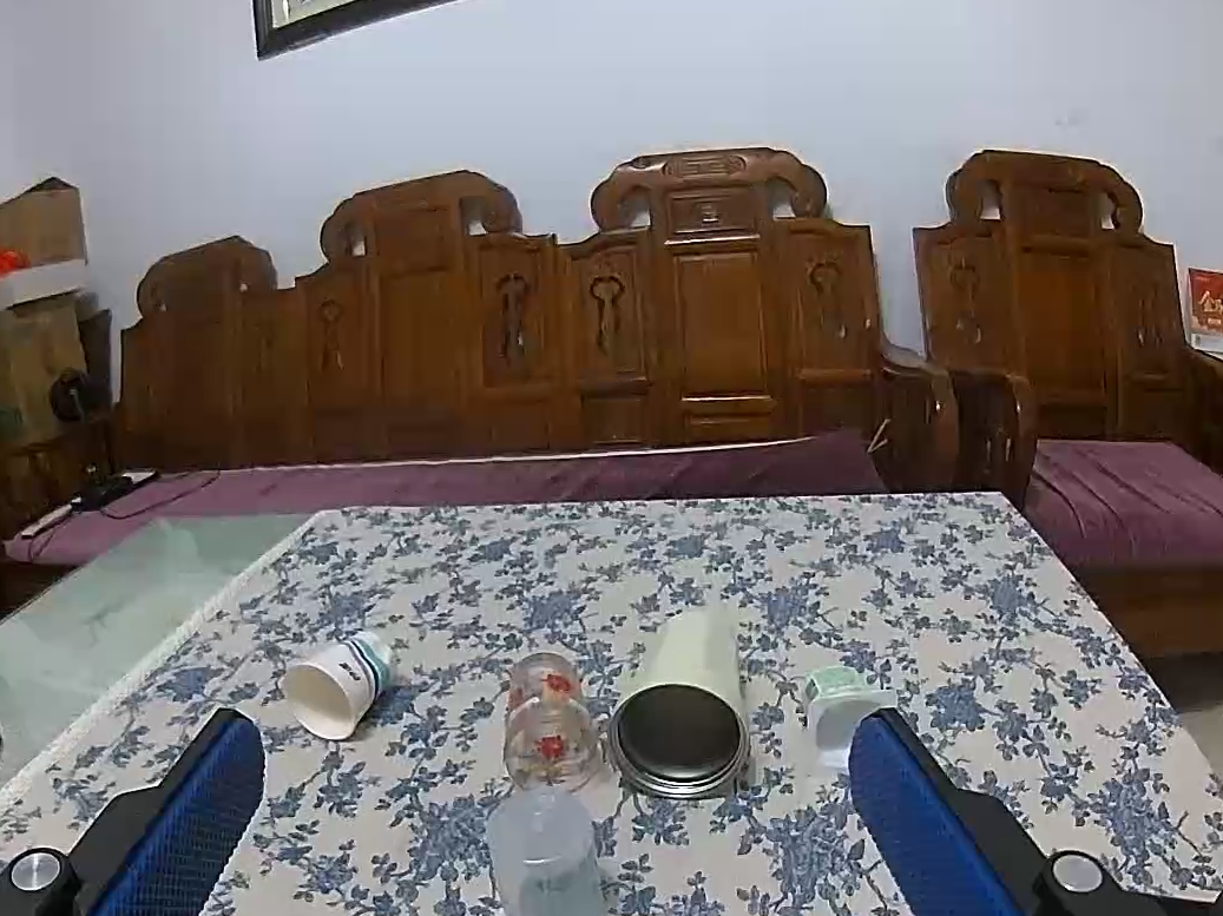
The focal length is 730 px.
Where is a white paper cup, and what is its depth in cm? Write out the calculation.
Location: (334, 687)
Opposite edges: (307, 655), (371, 704)
Span in pixels = √((371 - 307)² + (704 - 655)²) = 81 px
Actual span ≈ 6.4 cm
Depth = focal length × actual span / span in pixels = 730 × 6.4 / 81 = 57.7 cm
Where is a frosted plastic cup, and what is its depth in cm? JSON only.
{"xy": [544, 857], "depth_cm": 33.0}
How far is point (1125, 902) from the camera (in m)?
0.055
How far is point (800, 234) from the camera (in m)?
1.439
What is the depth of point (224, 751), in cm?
9.8
